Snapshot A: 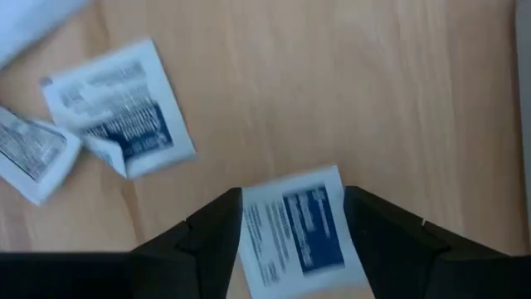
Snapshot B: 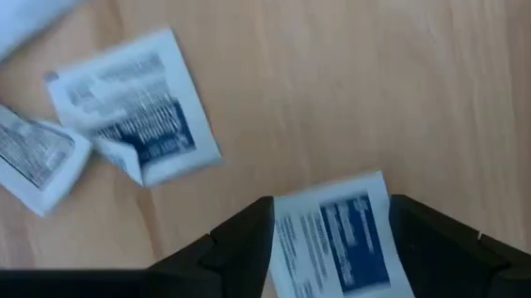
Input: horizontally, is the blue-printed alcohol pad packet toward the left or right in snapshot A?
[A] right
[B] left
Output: [B] left
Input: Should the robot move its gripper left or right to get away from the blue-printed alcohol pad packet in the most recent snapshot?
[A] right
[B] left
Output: [A] right
